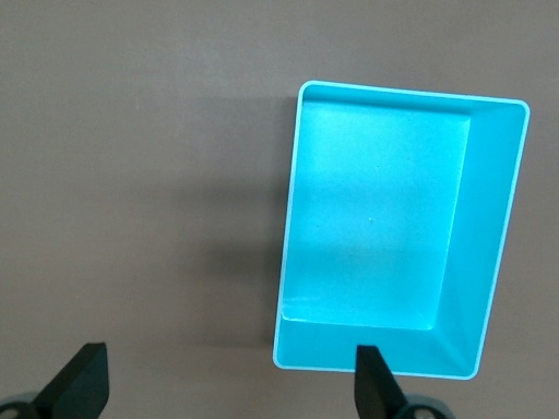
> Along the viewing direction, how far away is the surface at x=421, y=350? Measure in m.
The depth is 0.543 metres.
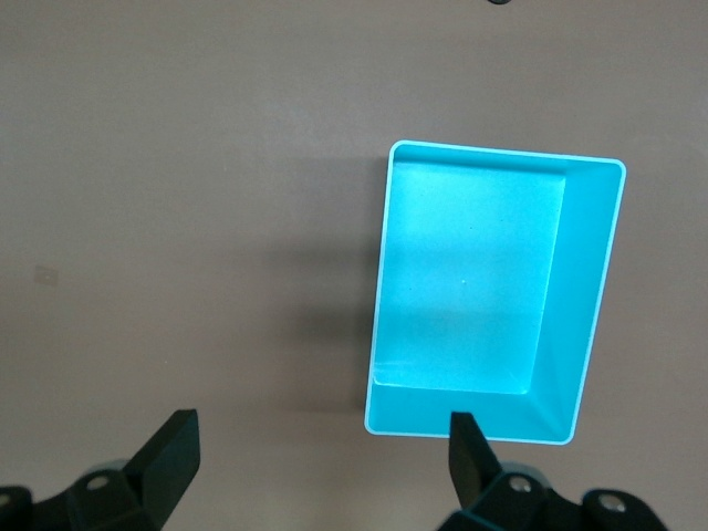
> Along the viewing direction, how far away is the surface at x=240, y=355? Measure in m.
The depth is 0.566 metres.
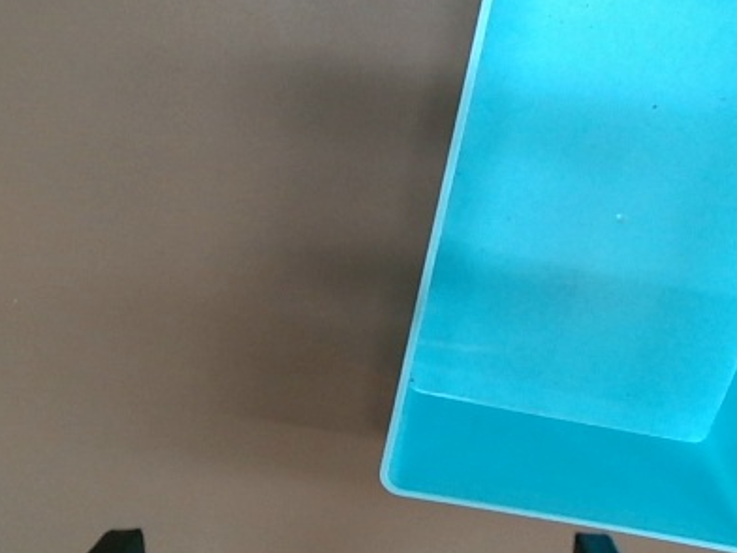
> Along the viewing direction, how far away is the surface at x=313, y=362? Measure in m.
The depth is 0.506 metres.
